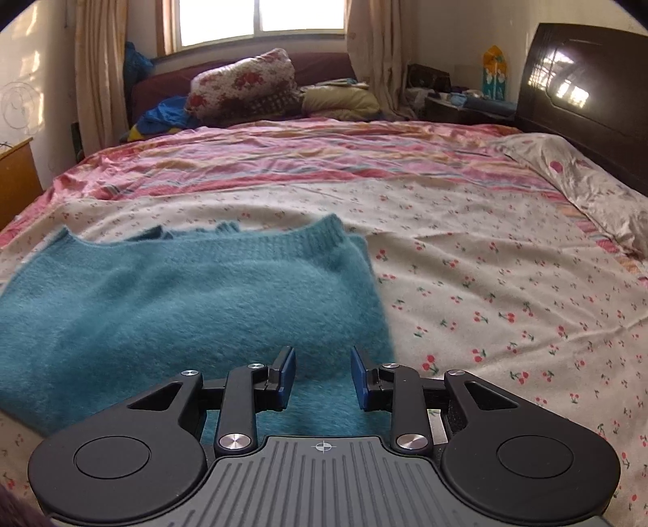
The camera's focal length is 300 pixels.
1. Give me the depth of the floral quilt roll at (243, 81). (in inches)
48.6 inches.
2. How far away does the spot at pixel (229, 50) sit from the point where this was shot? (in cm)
158.6 centimetres.
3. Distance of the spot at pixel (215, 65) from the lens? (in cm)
152.8 centimetres.
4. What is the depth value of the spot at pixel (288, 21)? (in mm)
1570 millimetres.
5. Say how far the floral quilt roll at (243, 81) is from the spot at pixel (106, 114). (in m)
1.123 metres.
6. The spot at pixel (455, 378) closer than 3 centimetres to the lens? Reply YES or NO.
NO.
